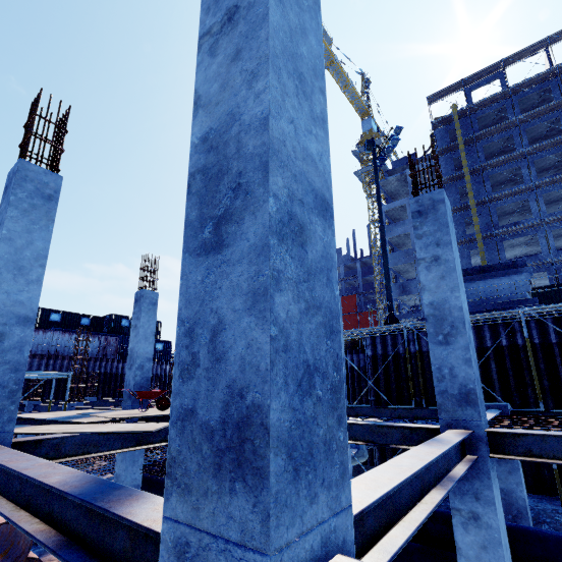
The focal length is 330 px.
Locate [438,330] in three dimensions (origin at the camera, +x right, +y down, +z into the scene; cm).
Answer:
(267, 85, 548)

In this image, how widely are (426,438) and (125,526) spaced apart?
16.5 ft

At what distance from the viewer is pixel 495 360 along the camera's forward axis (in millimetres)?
12647

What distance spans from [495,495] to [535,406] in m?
9.39

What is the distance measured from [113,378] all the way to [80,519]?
3097cm

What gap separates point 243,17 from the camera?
6.34ft

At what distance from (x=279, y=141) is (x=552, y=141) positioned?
141 feet

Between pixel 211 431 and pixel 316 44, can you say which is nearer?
pixel 211 431

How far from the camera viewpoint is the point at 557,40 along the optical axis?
117 ft

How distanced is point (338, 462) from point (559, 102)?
46.2m

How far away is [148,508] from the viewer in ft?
6.10

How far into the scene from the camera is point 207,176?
5.84 ft

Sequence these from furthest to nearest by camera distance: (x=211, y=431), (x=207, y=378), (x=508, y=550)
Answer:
1. (x=508, y=550)
2. (x=207, y=378)
3. (x=211, y=431)

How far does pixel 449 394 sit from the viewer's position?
5.14m

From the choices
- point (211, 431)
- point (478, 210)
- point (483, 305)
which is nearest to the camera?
point (211, 431)

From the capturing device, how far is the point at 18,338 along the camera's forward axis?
15.2 feet

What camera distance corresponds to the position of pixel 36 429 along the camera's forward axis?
5.59m

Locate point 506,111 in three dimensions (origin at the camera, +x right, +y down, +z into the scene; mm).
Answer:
(26609, -19904, 39304)

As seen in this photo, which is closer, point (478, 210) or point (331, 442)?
point (331, 442)

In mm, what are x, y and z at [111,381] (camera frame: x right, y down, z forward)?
(-15194, 9039, 28868)

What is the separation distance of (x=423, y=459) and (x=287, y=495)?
2439 mm

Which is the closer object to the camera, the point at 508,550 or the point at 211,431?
the point at 211,431

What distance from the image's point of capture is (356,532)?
1.97 metres
